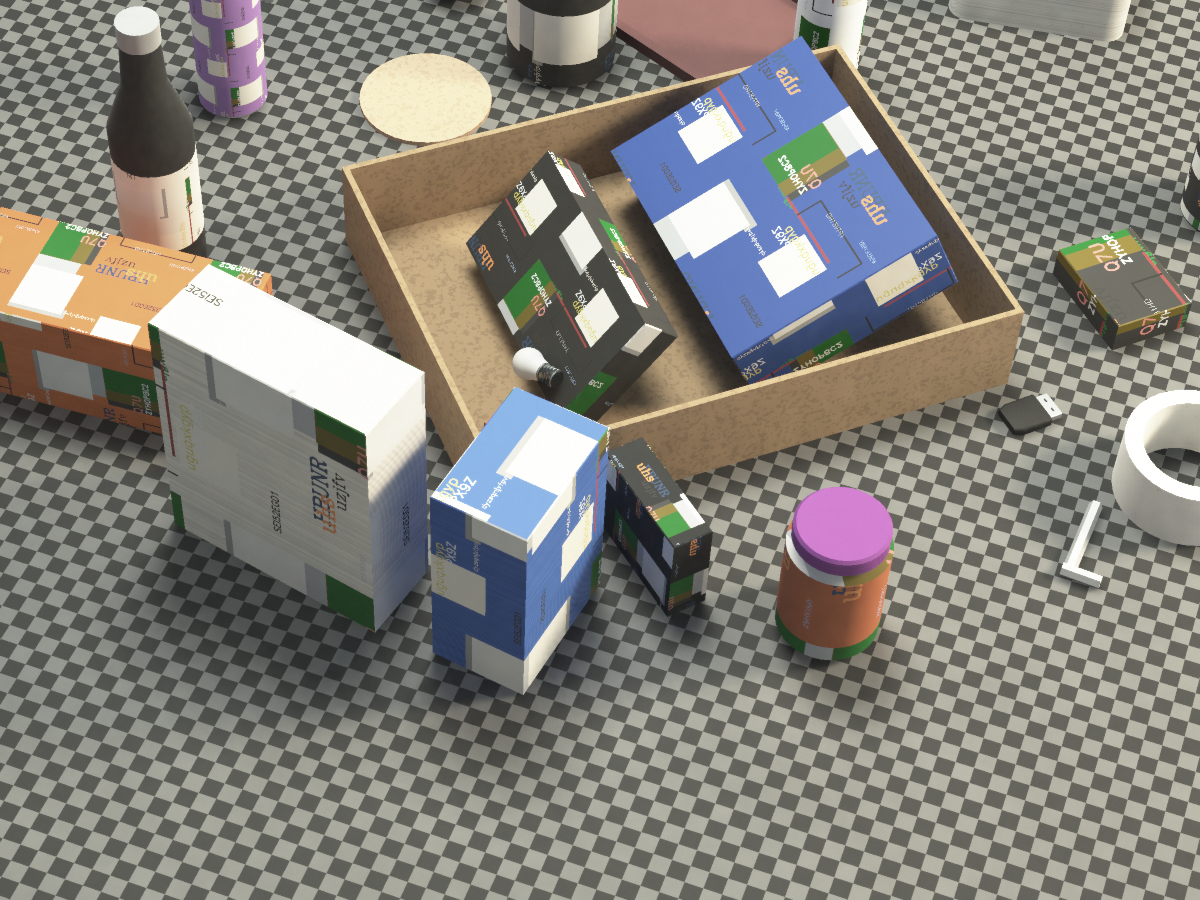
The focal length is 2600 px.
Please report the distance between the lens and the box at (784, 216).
The camera is 1.85 metres from the box at (784, 216).

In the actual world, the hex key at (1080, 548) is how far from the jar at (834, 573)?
It's about 0.22 metres.

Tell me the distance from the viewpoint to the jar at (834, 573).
Approximately 1.64 metres.

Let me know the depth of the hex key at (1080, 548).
Maybe 1.77 metres.

